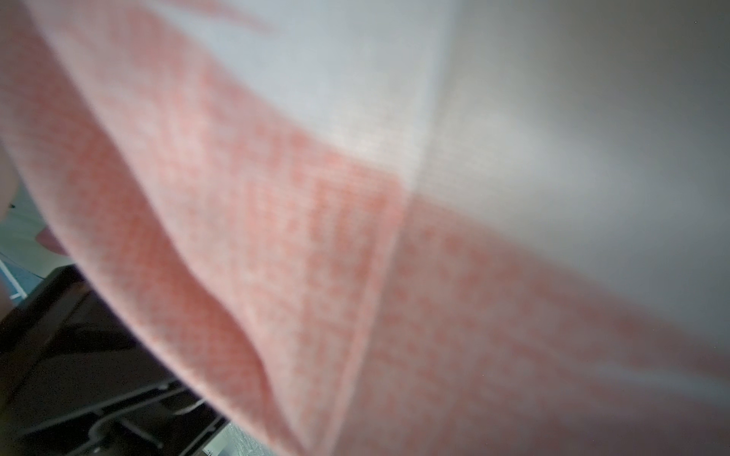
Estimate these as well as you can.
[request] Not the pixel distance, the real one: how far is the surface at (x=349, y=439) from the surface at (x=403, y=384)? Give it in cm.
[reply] approx 3.7 cm
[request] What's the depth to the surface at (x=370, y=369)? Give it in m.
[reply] About 0.098 m from the camera.
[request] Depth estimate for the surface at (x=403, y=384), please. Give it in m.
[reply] Maybe 0.096 m.
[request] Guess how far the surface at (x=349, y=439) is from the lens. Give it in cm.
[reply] It's 6.4 cm away.
